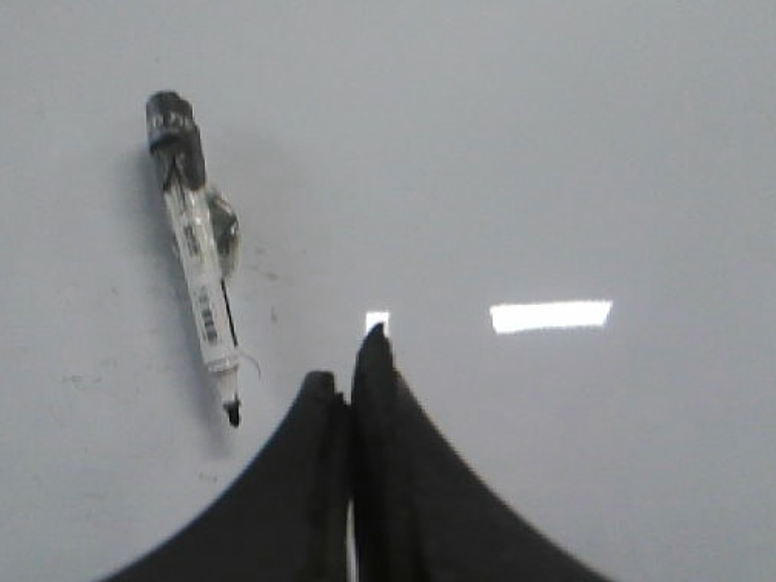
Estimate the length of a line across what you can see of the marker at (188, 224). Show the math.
True span ≈ 13.0 cm
Edges: (165, 91), (220, 398)
Span in pixels = √((220 - 165)² + (398 - 91)²) = 312 px
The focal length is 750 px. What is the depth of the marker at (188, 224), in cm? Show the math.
Distance = focal length × true span / span in pixels = 750 × 13.0 / 312 = 31.2 cm
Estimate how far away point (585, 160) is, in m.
0.350
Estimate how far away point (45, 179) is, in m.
0.338
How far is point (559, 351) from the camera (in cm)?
33.6
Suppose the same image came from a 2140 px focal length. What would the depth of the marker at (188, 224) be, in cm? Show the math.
Distance = focal length × true span / span in pixels = 2140 × 13.0 / 312 = 89.2 cm
